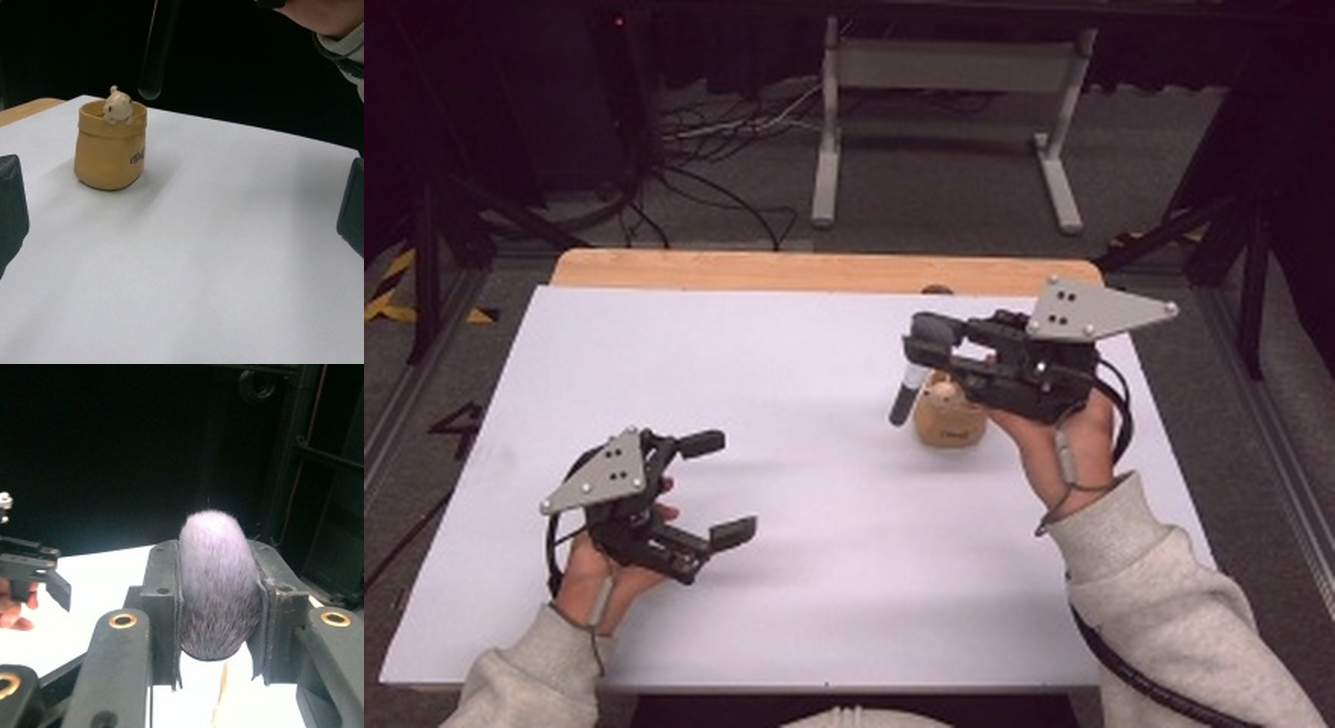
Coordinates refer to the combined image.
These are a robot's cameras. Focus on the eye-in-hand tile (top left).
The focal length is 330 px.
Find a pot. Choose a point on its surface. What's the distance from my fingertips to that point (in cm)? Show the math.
Where the fingertips would meet: pixel (188, 200), depth ≈ 11.2 cm
Pot: pixel (111, 149), depth ≈ 32.5 cm
Ahead = object depth - fingertip depth = 32.5 - 11.2 = 21.3 cm
Right of the fingertips ≈ -5.6 cm
Down from the fingertips ≈ -3.8 cm
Distance = √(ahead² + right² + down²) = √(21.3² + (-5.6)² + (-3.8)²) = 22.3 cm
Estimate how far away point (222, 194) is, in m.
0.360
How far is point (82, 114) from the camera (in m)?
0.322
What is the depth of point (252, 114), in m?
0.841
